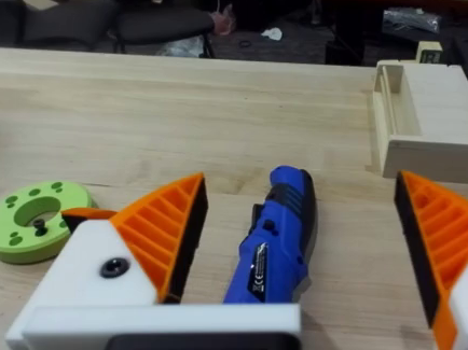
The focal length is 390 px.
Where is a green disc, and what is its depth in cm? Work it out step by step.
Position in the image: (22, 245)
Edge pixels: (3, 261), (61, 181)
Apparent span = √((61 - 3)² + (261 - 181)²) = 99 px
True span ≈ 8.8 cm
Distance = focal length × true span / apparent span = 390 × 8.8 / 99 = 34.7 cm
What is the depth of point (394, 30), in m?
2.838
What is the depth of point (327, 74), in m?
0.619
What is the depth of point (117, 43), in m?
1.943
